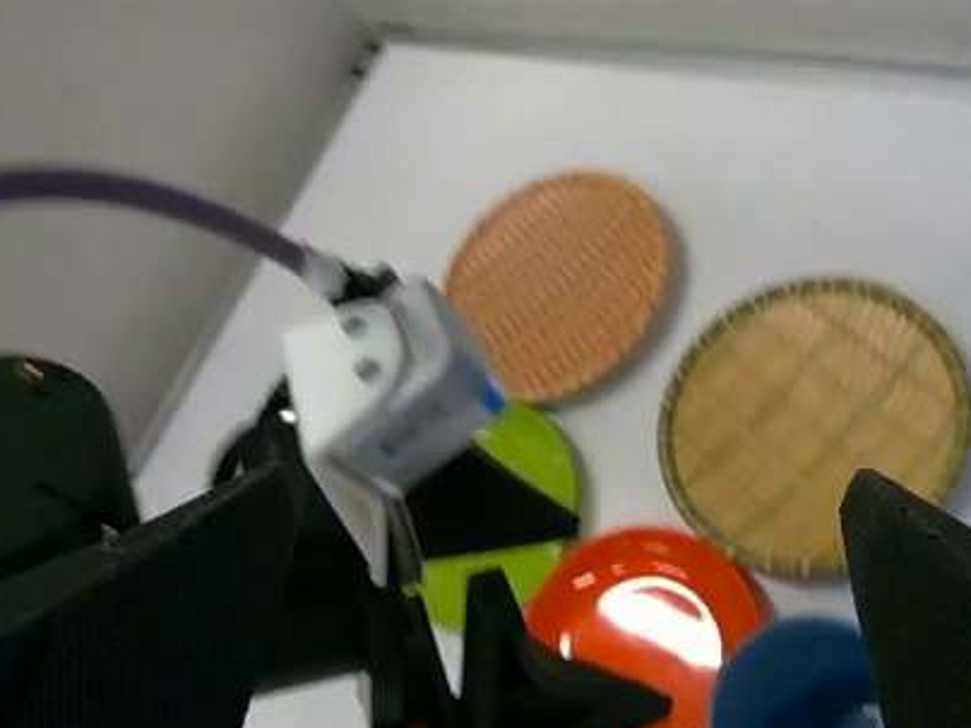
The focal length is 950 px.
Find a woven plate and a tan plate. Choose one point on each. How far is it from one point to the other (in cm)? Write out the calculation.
Woven plate: pixel (815, 392), depth ≈ 54.5 cm
Tan plate: pixel (561, 284), depth ≈ 65.6 cm
Offset across the image ≈ 16.8 cm
Depth offset = 65.6 - 54.5 = 11.1 cm
Total distance = sqrt(offset across the image^2 + depth offset^2) = sqrt(16.8^2 + 11.1^2) = 20.1 cm
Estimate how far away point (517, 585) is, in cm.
58.0
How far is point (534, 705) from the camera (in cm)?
28.3
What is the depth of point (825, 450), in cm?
53.0
